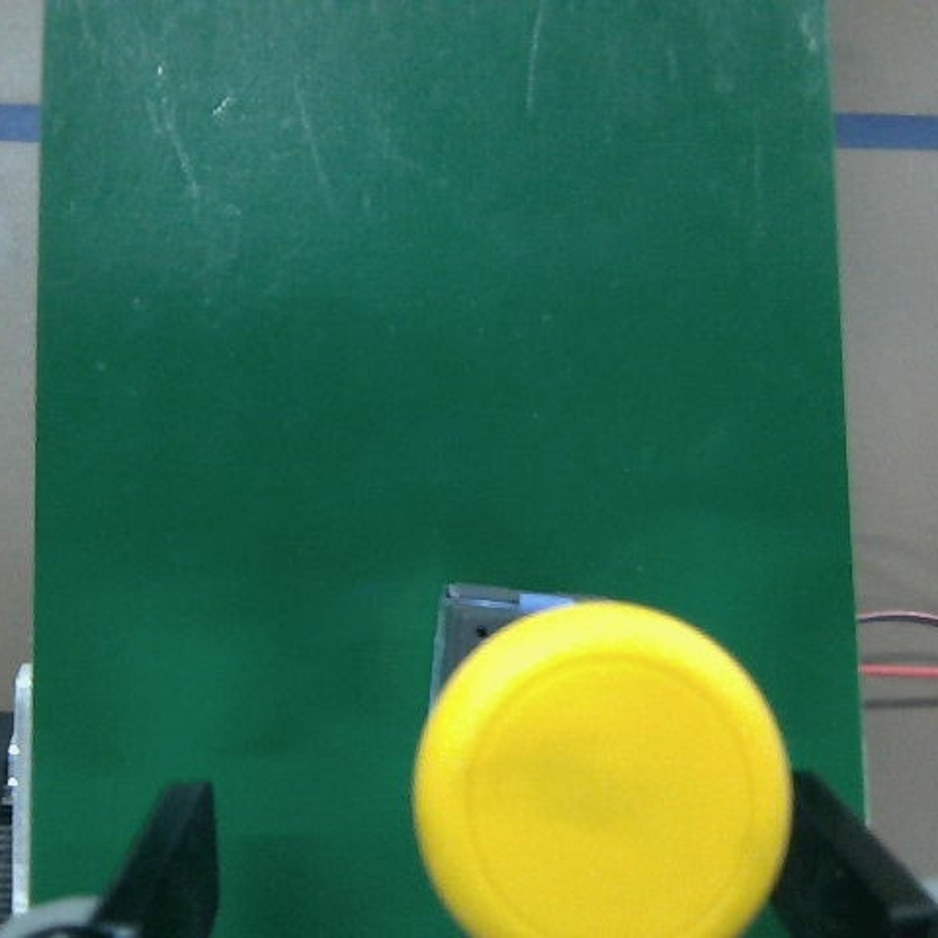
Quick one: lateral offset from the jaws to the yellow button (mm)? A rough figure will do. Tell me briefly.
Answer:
Approximately 14 millimetres right.
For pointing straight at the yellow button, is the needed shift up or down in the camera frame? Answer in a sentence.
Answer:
Head up to aim at the yellow button.
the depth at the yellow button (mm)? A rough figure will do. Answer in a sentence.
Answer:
The camera is 126 millimetres from the yellow button.
